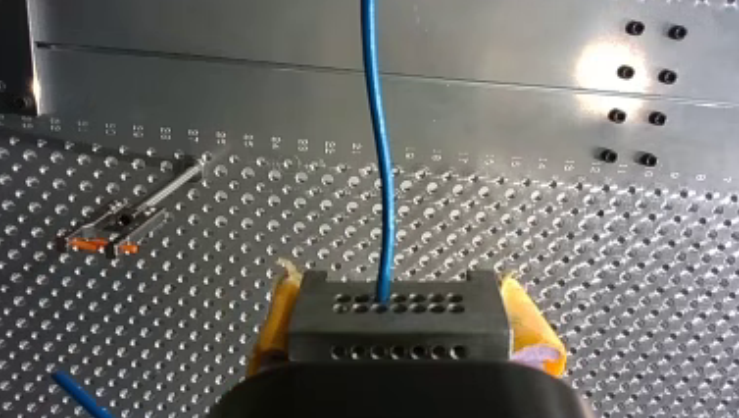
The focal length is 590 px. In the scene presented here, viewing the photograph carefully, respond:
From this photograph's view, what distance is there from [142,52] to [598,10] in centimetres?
32.0

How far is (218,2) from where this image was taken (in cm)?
41.1

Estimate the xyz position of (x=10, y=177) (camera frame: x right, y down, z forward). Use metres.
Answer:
(-0.267, -0.023, 0.452)

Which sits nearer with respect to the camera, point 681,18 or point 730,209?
point 681,18

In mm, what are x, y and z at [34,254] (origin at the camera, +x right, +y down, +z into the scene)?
(-260, 35, 469)

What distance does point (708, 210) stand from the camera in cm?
44.7

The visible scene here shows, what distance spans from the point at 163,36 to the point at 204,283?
0.188m

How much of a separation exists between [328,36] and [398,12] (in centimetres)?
5.2

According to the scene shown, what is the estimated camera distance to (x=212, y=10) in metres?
0.413

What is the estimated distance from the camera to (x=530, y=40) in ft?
1.355

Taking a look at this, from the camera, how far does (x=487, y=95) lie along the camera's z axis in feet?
1.394

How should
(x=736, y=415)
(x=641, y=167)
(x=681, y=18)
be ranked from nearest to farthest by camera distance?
(x=681, y=18)
(x=641, y=167)
(x=736, y=415)

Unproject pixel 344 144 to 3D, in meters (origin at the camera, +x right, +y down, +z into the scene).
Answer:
(-0.019, -0.048, 0.438)

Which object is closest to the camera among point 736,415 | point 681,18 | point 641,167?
point 681,18

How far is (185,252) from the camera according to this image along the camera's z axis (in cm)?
46.6

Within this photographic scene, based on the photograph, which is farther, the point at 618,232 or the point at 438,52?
the point at 618,232

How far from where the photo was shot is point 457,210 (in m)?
0.453

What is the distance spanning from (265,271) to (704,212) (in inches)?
13.53

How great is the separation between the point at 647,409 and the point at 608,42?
31.1 centimetres

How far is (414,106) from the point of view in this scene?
0.428m

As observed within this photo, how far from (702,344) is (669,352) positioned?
0.090ft

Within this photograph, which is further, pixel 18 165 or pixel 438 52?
pixel 18 165

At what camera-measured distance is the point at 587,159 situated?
0.437 metres
